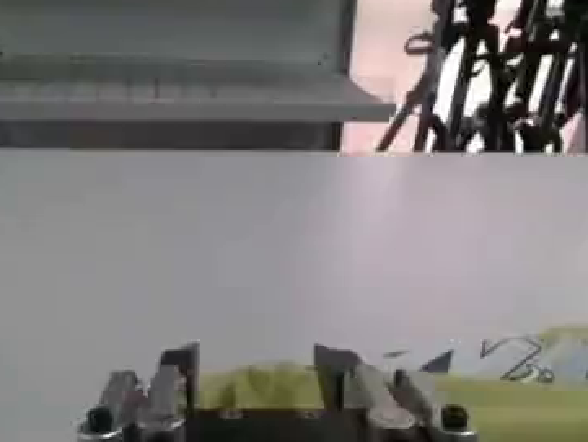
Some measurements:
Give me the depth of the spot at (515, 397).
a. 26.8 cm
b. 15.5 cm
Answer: a
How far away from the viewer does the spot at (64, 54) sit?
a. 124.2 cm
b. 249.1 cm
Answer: a
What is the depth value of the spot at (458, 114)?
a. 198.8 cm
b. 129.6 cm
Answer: b
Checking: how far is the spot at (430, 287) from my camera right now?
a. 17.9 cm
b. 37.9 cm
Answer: b
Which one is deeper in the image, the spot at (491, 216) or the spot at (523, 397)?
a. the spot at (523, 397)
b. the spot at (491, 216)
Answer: b
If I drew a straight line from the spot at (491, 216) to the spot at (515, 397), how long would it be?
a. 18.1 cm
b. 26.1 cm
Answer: b
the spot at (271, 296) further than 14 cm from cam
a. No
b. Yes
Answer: b
